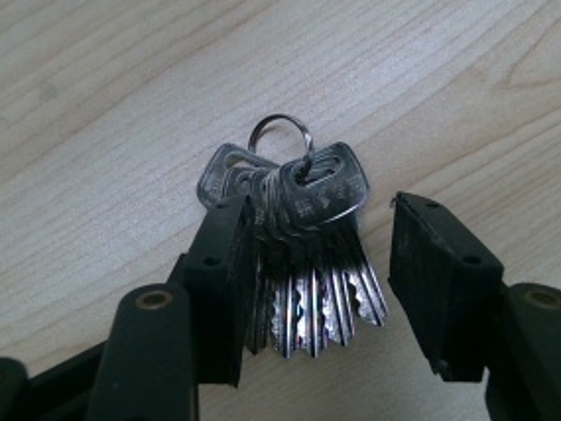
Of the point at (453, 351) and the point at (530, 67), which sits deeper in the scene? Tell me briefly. The point at (530, 67) lies farther out.
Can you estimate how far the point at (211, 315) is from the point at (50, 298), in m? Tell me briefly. Roughly 0.073m in a straight line.
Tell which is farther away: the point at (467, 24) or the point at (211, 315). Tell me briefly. the point at (467, 24)
